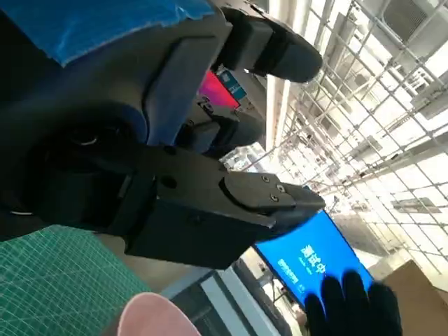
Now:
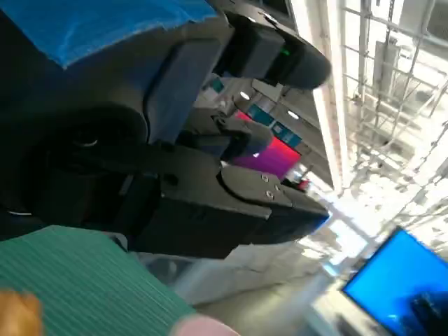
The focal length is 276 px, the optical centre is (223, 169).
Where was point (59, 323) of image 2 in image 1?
out of view
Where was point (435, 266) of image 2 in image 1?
[324, 224]
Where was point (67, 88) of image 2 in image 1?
on the gripper
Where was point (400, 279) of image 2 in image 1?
[295, 232]
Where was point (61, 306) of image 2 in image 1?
out of view
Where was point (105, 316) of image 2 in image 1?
out of view
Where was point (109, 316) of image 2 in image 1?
out of view
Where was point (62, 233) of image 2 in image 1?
out of view
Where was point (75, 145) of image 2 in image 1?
on the gripper
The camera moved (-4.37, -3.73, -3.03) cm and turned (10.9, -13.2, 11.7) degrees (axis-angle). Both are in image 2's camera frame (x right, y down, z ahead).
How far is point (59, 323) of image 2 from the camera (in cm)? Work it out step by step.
In image 1: out of view, so can't triangulate
Depth ≈ 27.8 cm
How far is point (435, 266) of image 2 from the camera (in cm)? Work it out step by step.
In image 1: (324, 224)
Lens distortion: small
Without the rotation = (324, 224) rotated by (-10.9, 13.2, -11.7) degrees = (430, 259)
Parallax in y = 259 - 266 = -7 px, too small to triangulate
Depth ≈ 100.5 cm
